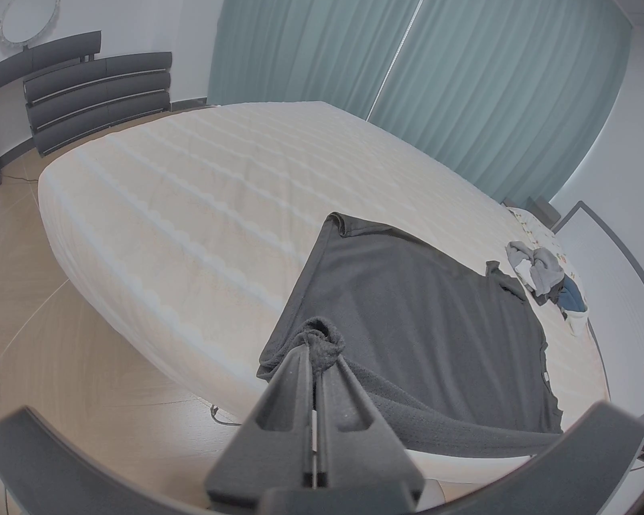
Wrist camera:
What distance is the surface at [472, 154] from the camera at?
1257 mm.

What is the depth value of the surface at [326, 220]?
332 mm.

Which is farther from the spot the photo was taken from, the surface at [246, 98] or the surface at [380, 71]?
The surface at [246, 98].

